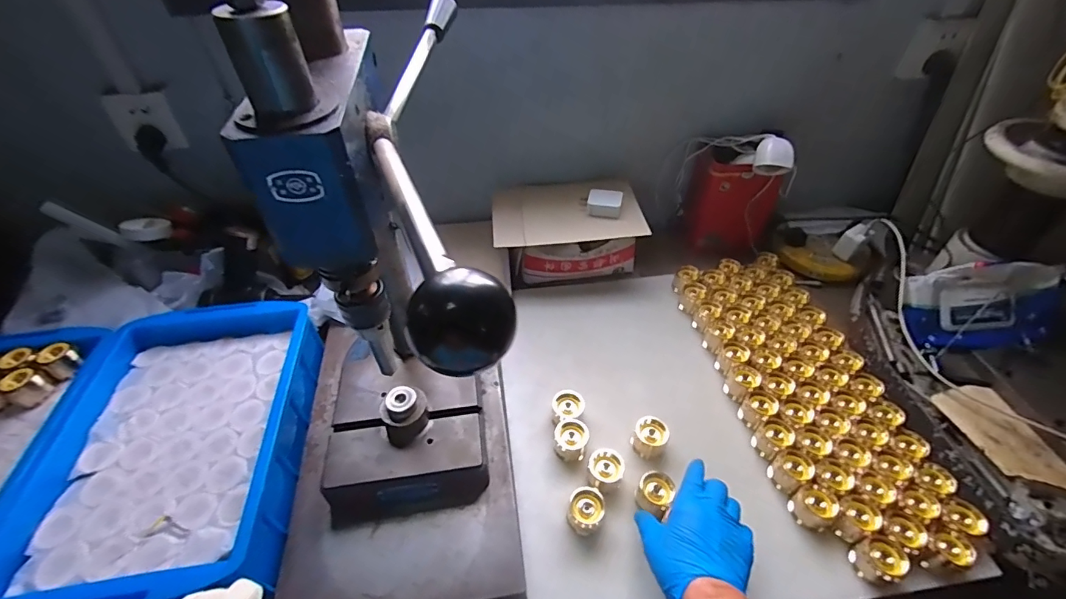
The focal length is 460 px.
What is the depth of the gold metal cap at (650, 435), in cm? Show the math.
Edge pixels: (659, 418), (640, 456)
True size ≈ 5.3 cm
Apparent size = sqrt((659 - 640)^2 + (456 - 418)^2) = 42 px
Distance from the camera = focal length * true size / apparent size = 460 * 5.3 / 42 = 58.0 cm
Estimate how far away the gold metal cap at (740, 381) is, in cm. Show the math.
Edge pixels: (725, 393), (755, 369)
True size ≈ 5.4 cm
Apparent size = sqrt((755 - 725)^2 + (393 - 369)^2) = 38 px
Distance from the camera = focal length * true size / apparent size = 460 * 5.4 / 38 = 65.4 cm
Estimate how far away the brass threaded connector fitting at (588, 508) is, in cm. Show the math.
Edge pixels: (585, 485), (585, 536)
True size ≈ 5.6 cm
Apparent size = 536 - 485 = 51 px
Distance from the camera = focal length * true size / apparent size = 460 * 5.6 / 51 = 50.5 cm
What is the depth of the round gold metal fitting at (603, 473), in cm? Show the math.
Edge pixels: (606, 448), (606, 493)
True size ≈ 5.4 cm
Apparent size = 493 - 448 = 45 px
Distance from the camera = focal length * true size / apparent size = 460 * 5.4 / 45 = 55.2 cm
